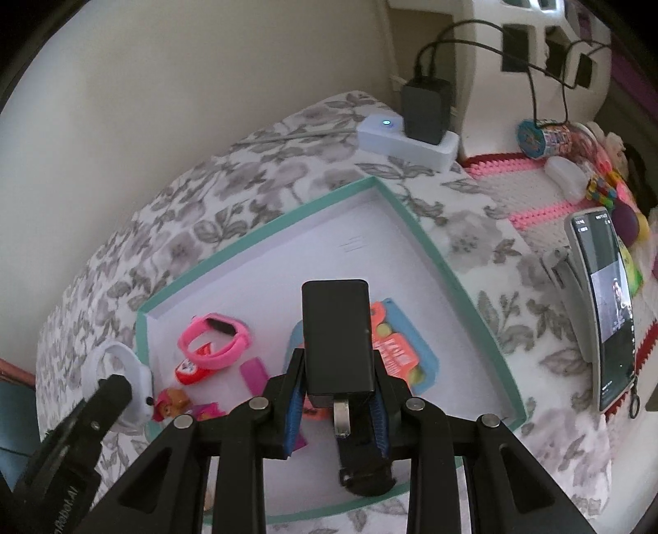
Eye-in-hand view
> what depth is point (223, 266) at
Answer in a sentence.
The estimated depth of point (223, 266) from the camera is 9.1in.
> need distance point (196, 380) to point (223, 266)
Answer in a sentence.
A string stretched from point (196, 380) to point (223, 266) would measure 4.4in.
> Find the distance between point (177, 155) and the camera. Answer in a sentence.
Measured from the camera, point (177, 155) is 14.1in away.
